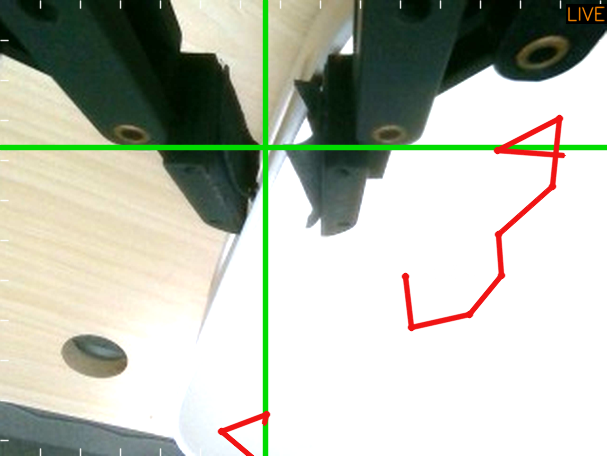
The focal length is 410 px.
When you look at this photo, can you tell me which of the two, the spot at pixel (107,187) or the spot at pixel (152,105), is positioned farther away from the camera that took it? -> spot at pixel (107,187)
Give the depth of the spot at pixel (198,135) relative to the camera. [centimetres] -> 7.4
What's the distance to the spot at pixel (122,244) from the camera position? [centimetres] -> 27.8
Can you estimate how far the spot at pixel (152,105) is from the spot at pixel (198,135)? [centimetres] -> 1.2
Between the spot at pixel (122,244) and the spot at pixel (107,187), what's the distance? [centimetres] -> 4.2
